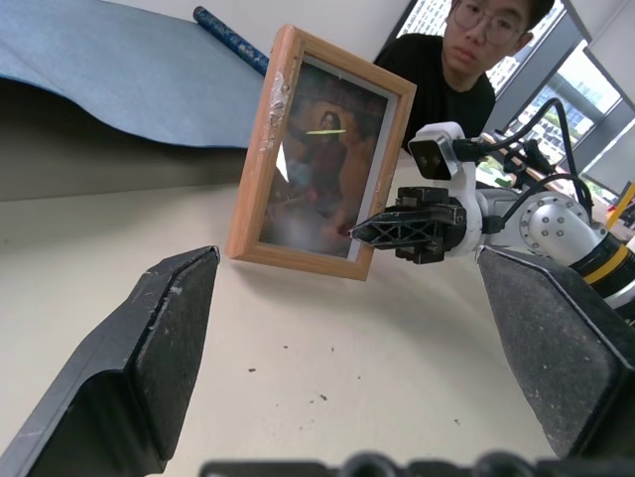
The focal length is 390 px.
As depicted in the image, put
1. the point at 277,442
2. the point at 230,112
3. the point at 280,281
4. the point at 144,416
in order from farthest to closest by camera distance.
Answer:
the point at 230,112 → the point at 280,281 → the point at 277,442 → the point at 144,416

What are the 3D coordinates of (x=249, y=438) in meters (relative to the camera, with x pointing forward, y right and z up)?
(0.202, -0.035, -0.104)

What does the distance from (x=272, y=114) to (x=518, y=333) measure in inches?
9.66

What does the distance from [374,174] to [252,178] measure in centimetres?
11.1

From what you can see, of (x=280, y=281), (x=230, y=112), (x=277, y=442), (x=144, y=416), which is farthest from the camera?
(x=230, y=112)

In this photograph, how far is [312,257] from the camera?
32.4 centimetres

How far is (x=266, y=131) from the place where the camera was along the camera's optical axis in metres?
0.29

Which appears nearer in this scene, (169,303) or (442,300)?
(169,303)

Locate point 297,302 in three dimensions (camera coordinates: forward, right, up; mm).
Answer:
(304, -16, -48)

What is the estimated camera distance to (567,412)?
0.07 meters

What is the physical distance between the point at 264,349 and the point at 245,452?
0.221 feet

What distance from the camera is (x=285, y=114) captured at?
291mm

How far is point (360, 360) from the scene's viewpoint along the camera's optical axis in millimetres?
286

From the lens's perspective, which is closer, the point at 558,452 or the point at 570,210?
the point at 558,452

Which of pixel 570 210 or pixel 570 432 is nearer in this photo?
pixel 570 432

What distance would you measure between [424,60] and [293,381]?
867 mm

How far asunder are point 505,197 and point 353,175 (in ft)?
0.48

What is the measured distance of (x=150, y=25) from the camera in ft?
1.82

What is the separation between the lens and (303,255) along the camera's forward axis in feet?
1.05

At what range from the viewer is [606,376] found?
60mm

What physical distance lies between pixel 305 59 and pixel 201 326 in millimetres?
257

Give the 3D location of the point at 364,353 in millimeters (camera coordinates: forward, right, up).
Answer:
(294, 35, -85)

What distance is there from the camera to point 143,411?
0.209ft
